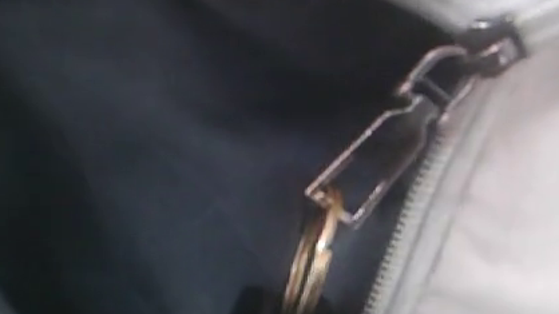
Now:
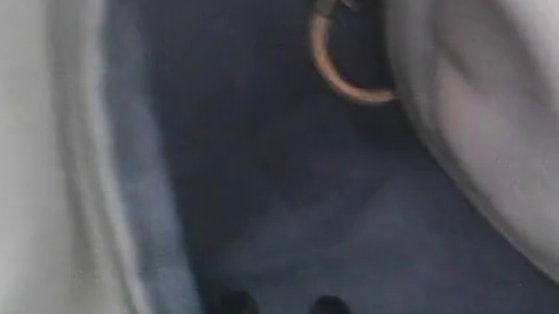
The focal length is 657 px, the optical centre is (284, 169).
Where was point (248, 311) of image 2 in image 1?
on the gripper
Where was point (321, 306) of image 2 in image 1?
on the gripper
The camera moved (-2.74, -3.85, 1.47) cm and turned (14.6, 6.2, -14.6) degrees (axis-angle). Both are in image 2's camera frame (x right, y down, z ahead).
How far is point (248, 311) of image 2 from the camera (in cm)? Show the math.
In image 1: it moves with the camera, so can't triangulate
Estimated depth ≈ 10.8 cm
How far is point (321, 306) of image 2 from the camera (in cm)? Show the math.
In image 1: it moves with the camera, so can't triangulate
Estimated depth ≈ 11.1 cm
